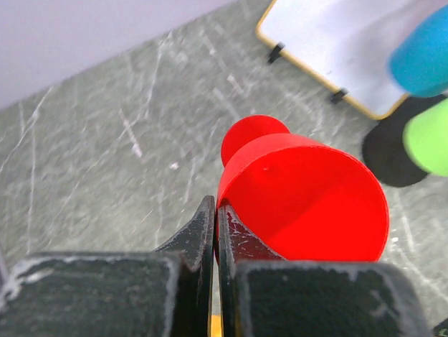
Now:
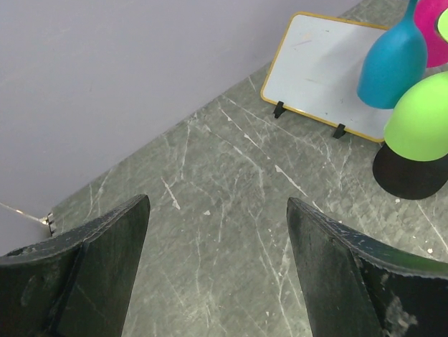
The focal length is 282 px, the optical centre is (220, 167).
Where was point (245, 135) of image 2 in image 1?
[229, 77]
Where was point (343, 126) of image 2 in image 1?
[346, 92]
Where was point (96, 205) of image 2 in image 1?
[29, 134]
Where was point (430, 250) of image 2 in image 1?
[395, 239]
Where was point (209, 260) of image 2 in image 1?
[172, 221]
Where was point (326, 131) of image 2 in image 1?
[321, 92]
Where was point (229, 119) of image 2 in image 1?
[211, 51]
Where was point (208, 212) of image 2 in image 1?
[175, 165]
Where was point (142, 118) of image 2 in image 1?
[99, 27]
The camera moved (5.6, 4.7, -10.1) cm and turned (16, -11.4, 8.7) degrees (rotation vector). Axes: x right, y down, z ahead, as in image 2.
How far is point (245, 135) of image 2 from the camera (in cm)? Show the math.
Same point in image 1: (229, 77)
Lens distortion: small
Corrected for the turn = (229, 77) rotated by (-16, 11.4, -8.7) degrees = (277, 153)
Parallax in x = 277 - 245 = 32 px
Pixels from centre = 277 - 220 = 57 px
Depth = (focal length * move right - pixels from centre * move ahead) / parallax = (282 * 5.6 - 57 * (-10.1)) / 32 = (1579.2 - (-575.7)) / 32 = 2154.9 / 32 = 67.3 cm
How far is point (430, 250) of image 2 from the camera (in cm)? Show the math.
Same point in image 1: (395, 239)
Lens distortion: small
Corrected for the turn = (395, 239) rotated by (-16, 11.4, -8.7) degrees = (534, 312)
Parallax in x = 534 - 430 = 104 px
Pixels from centre = 534 - 220 = 314 px
Depth = (focal length * move right - pixels from centre * move ahead) / parallax = (282 * 5.6 - 314 * (-10.1)) / 104 = (1579.2 - (-3171.4)) / 104 = 4750.6 / 104 = 45.7 cm
